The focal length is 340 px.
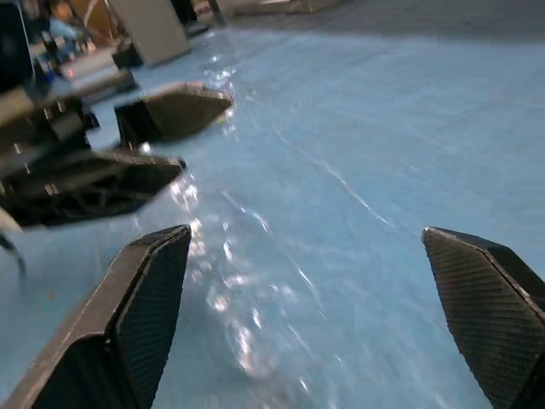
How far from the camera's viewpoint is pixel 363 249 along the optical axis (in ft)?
0.58

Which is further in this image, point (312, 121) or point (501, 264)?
point (312, 121)

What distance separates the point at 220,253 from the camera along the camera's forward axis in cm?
21.1

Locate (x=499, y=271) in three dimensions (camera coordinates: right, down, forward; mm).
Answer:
(49, 14, 70)

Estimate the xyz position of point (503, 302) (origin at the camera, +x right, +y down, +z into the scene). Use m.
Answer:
(0.049, 0.020, 0.068)

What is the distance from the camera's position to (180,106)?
182 millimetres

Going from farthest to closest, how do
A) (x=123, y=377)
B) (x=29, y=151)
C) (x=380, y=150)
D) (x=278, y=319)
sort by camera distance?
(x=380, y=150) → (x=278, y=319) → (x=29, y=151) → (x=123, y=377)

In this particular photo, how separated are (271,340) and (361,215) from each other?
90 mm

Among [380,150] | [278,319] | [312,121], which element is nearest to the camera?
[278,319]

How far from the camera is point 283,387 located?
0.14 meters

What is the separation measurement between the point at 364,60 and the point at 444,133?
0.19 m

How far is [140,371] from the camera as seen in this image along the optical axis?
0.07m

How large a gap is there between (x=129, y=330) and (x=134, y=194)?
9.2 centimetres

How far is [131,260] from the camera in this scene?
74 mm

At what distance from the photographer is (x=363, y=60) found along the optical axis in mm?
379

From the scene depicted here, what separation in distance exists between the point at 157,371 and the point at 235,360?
0.278 ft

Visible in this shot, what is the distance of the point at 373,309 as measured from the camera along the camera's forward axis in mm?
149

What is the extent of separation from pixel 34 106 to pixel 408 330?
0.587ft

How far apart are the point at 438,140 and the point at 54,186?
0.23m

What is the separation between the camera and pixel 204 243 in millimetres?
223

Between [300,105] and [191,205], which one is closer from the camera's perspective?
[191,205]

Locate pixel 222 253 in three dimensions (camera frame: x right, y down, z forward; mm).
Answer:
(-28, 30, 210)
